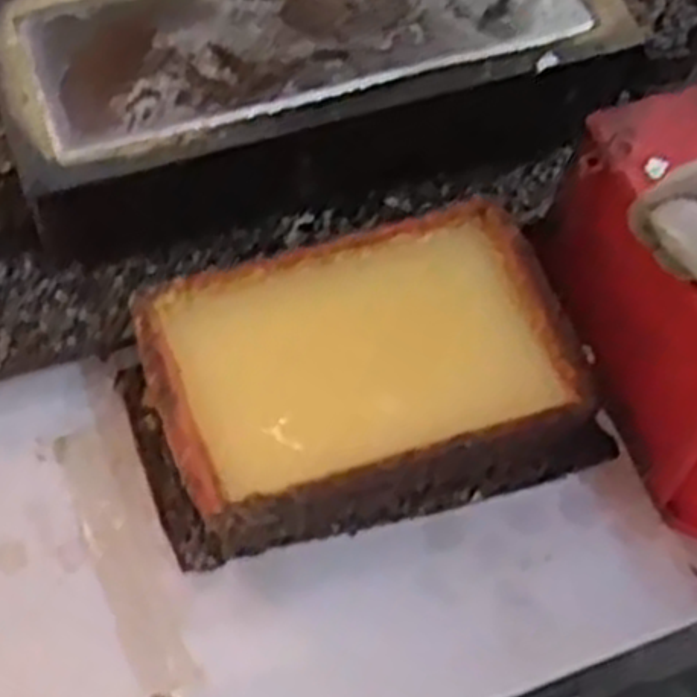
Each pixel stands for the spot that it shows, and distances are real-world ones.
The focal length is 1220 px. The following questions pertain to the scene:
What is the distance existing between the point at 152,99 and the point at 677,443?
12.45 inches

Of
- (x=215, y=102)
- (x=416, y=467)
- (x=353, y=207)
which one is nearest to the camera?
(x=416, y=467)

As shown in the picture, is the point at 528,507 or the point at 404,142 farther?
the point at 404,142

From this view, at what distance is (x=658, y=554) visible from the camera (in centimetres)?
61.8

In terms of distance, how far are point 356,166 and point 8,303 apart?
8.17 inches

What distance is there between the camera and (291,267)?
0.62 m

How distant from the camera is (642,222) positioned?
1.766ft

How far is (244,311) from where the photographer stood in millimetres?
607

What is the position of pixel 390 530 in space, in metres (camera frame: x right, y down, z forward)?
(0.021, 0.093, 0.619)

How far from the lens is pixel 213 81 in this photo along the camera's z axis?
649 millimetres

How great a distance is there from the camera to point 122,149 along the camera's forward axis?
0.62 m

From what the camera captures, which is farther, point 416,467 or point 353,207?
point 353,207

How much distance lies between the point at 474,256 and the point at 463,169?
0.10m

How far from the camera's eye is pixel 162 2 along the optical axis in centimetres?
67.2

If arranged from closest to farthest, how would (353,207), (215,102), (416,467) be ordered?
(416,467) < (215,102) < (353,207)

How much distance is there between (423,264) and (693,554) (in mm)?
199

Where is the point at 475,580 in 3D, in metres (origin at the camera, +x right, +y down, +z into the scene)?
(0.064, 0.117, 0.609)

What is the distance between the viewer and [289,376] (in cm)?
60.8

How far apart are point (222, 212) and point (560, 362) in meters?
0.22

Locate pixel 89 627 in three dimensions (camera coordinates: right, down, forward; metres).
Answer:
(-0.127, 0.136, 0.583)

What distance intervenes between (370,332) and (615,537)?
163 millimetres

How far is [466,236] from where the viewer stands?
2.082ft
